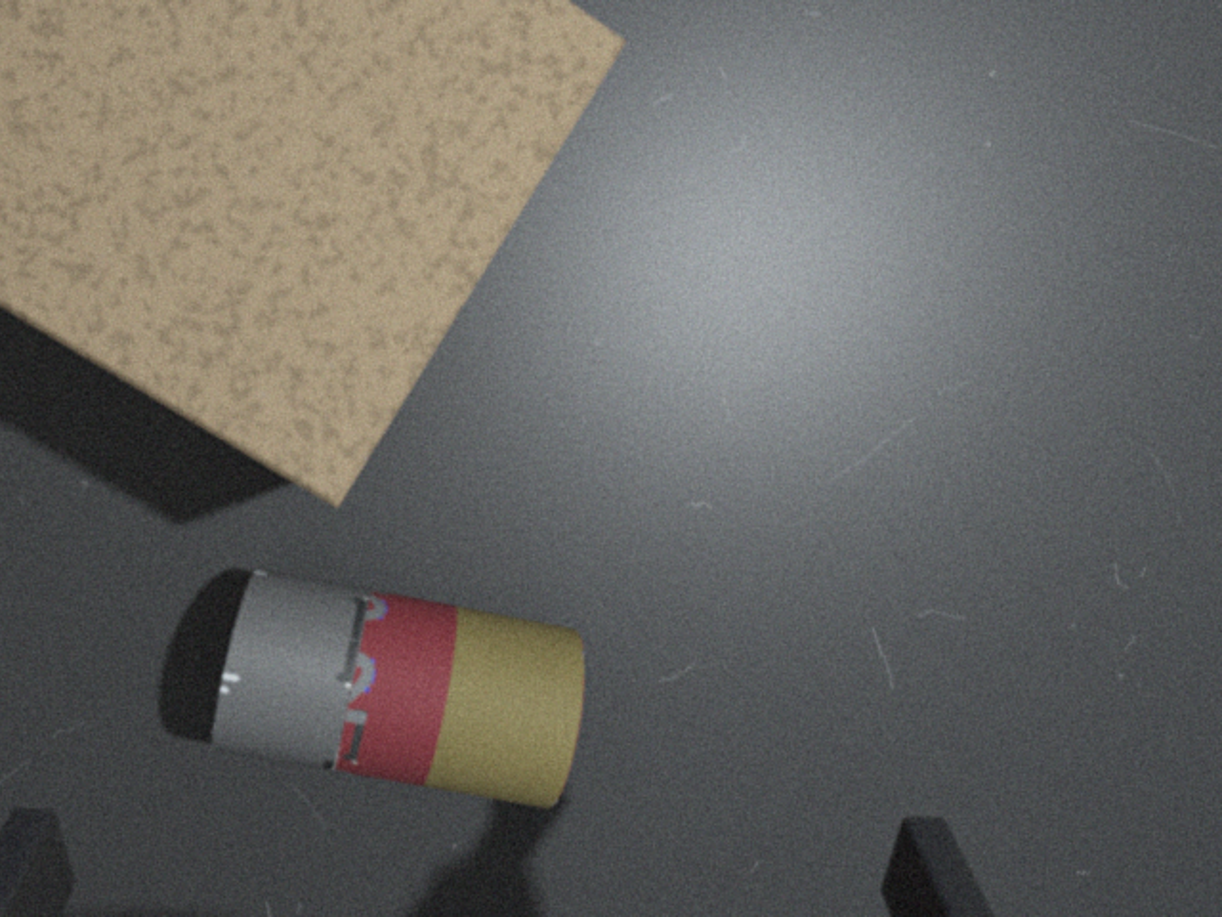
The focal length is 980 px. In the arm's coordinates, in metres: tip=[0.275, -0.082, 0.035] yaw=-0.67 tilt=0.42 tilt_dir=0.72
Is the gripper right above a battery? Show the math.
Battery: pixel (401, 690)
Spot straight below the gripper: (458, 719)
Error right in the picture ≈ -0.009 m
Error up in the picture ≈ 0.005 m
Picture right, in the arm's axes = (cos(yaw), sin(yaw)) = (cos(-0.67), sin(-0.67)) = (0.784, -0.621)
Picture up, in the arm's axes = (-sin(yaw), cos(yaw)) = (0.621, 0.784)
Move = error right × picture right + error up × picture up = -0.009 × (0.784, -0.621) + 0.005 × (0.621, 0.784) = (-0.004, 0.010) m
Target = tip + move = (0.275, -0.082) + (-0.004, 0.010) = (0.271, -0.072) m
Length of the move = √((-0.004)² + 0.010²) = 0.011 m
Lined up (within 0.02 m)? 0.011 < 0.02, so yes
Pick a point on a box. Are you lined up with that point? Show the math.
Box: pixel (176, 174)
Spot straight below the gripper: (458, 719)
Error right in the picture ≈ -0.037 m
Error up in the picture ≈ 0.083 m
Picture right, in the arm's axes = (cos(yaw), sin(yaw)) = (cos(-0.67), sin(-0.67)) = (0.784, -0.621)
Picture up, in the arm's axes = (-sin(yaw), cos(yaw)) = (0.621, 0.784)
Move = error right × picture right + error up × picture up = -0.037 × (0.784, -0.621) + 0.083 × (0.621, 0.784) = (0.023, 0.088) m
Target = tip + move = (0.275, -0.082) + (0.023, 0.088) = (0.298, 0.006) m
Length of the move = √(0.023² + 0.088²) = 0.091 m
Lined up (within 0.02 m)? 0.091 ≥ 0.02, so no
